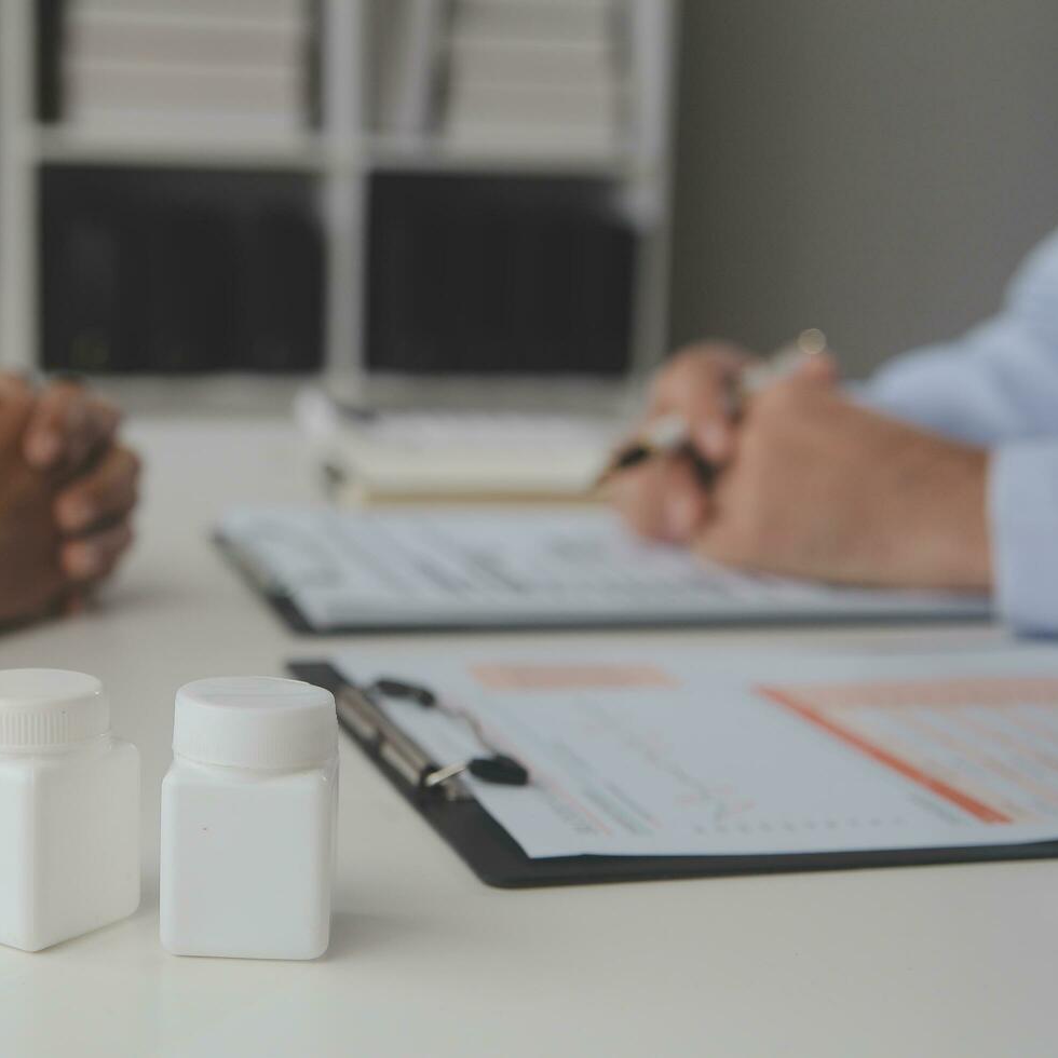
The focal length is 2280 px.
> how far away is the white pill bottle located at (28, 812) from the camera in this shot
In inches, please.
about 24.4 inches
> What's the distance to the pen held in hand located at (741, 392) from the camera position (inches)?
about 43.1 inches
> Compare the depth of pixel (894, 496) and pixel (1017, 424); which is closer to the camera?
pixel (894, 496)
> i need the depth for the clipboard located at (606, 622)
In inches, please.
about 36.0 inches
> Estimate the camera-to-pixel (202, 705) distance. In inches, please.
about 24.4 inches
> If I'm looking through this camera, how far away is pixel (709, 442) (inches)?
about 41.4 inches
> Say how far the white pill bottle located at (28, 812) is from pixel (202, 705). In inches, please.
about 2.2 inches
